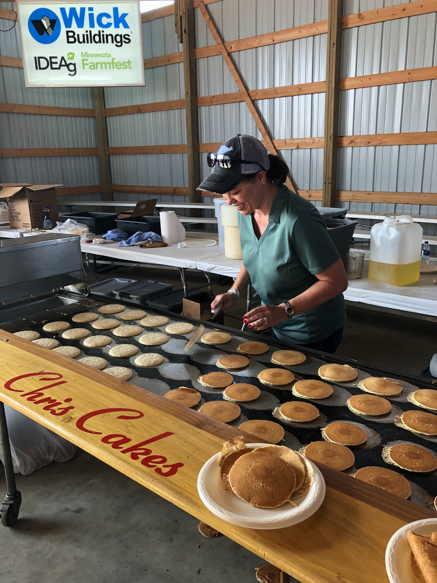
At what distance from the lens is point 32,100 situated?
791cm

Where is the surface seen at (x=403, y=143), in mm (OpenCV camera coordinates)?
(2342, -1866, 5379)

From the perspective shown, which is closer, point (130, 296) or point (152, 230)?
point (130, 296)

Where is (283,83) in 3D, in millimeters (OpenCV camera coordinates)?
(964, -3067, 6277)

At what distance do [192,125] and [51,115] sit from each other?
115 inches

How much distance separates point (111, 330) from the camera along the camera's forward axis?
6.86 feet

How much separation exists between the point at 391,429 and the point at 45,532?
5.31 ft

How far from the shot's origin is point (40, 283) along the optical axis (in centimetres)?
251

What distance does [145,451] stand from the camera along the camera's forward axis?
0.96 m

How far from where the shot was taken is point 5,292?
2328mm

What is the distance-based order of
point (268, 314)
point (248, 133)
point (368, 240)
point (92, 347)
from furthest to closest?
point (248, 133)
point (368, 240)
point (92, 347)
point (268, 314)

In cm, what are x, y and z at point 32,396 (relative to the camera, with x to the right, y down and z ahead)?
(-53, 30, 122)

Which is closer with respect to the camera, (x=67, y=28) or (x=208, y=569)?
(x=208, y=569)

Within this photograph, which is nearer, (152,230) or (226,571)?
(226,571)

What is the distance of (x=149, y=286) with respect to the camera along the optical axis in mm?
3297

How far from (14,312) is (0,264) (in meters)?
0.26

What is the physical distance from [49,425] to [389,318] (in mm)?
4139

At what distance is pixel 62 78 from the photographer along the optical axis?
6023 mm

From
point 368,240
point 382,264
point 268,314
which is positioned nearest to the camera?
point 268,314

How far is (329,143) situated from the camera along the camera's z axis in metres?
5.87

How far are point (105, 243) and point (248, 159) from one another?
10.4 ft

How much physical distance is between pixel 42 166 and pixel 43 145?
1.30ft

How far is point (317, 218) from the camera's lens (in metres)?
1.62
